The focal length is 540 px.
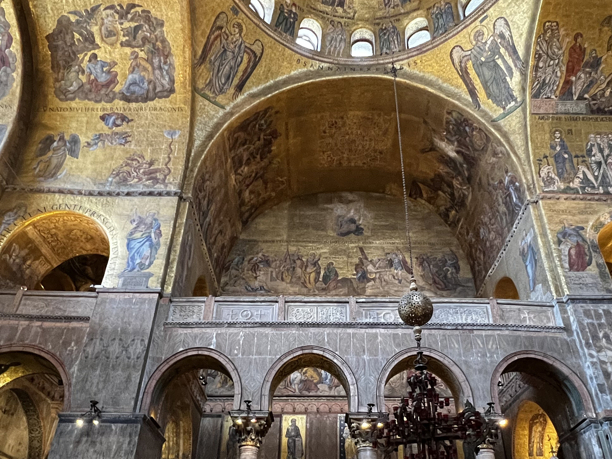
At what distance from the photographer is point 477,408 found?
1064cm

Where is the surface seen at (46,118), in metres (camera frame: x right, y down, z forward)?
(-6.64, -2.76, 14.72)

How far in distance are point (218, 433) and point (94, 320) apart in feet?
18.9

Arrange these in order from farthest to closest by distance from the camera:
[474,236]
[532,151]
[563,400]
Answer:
[474,236], [532,151], [563,400]

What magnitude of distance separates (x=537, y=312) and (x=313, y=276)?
24.0 ft

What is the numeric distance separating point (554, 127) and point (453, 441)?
9574 mm

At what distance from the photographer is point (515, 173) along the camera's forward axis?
14.1 meters

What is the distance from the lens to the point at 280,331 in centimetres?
1194

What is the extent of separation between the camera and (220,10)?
47.6 ft

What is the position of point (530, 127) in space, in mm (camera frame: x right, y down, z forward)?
(5851, -2585, 14074)

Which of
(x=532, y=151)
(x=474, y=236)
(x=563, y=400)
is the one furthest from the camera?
(x=474, y=236)

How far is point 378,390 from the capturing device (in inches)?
433

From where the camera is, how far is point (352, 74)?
15651 millimetres

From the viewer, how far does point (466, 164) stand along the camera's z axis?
16.2 metres

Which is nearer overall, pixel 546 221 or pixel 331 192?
pixel 546 221

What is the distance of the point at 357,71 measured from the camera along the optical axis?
1571 centimetres

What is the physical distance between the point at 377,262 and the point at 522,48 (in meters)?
7.42

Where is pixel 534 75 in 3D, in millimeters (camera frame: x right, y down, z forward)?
(5890, -3865, 14051)

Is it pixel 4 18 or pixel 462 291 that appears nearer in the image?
pixel 4 18

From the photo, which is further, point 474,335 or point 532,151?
point 532,151

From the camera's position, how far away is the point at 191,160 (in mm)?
14420

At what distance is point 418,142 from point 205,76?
262 inches

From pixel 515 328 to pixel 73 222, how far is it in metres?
11.1
